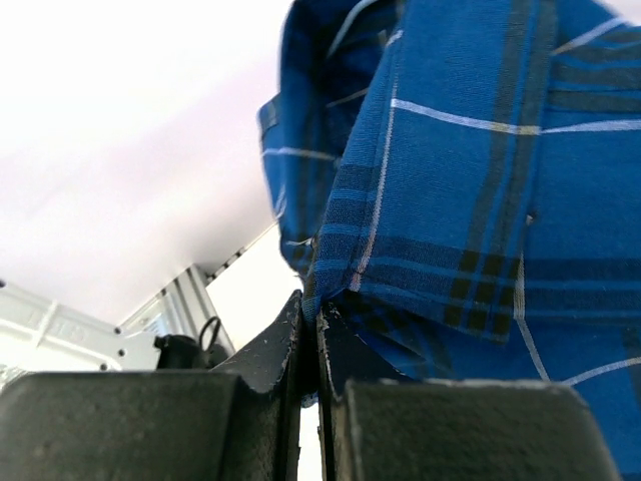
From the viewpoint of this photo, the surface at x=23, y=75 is 18.9 inches away.
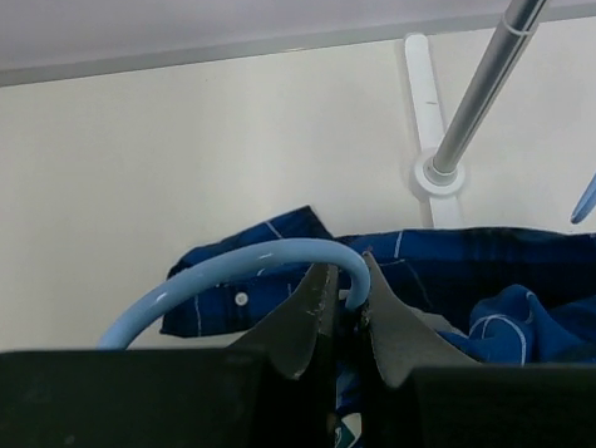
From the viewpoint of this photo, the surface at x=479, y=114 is 15.1 inches away.
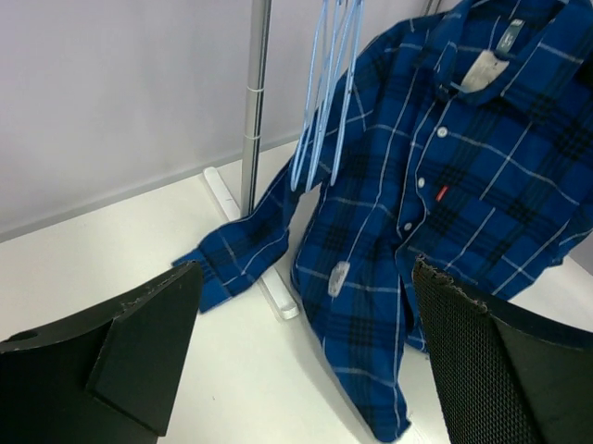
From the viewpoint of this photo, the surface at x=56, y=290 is 23.4 inches away.
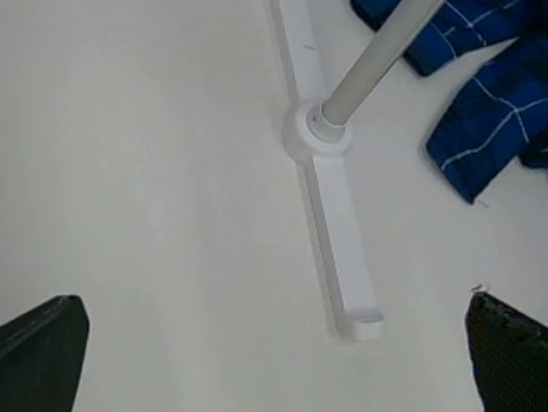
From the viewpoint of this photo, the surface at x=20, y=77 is 20.7 inches away.
